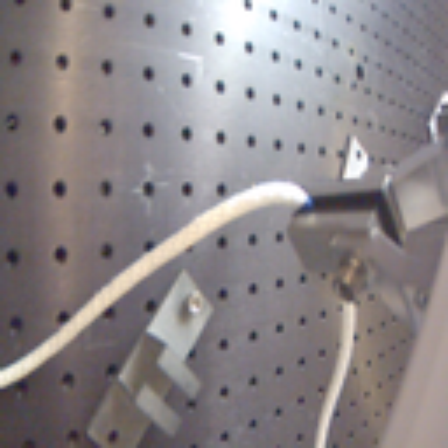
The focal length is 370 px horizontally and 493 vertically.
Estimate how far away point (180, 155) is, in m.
0.208
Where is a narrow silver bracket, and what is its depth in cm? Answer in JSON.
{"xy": [134, 400], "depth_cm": 16.4}
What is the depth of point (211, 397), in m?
0.222
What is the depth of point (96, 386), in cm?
17.8
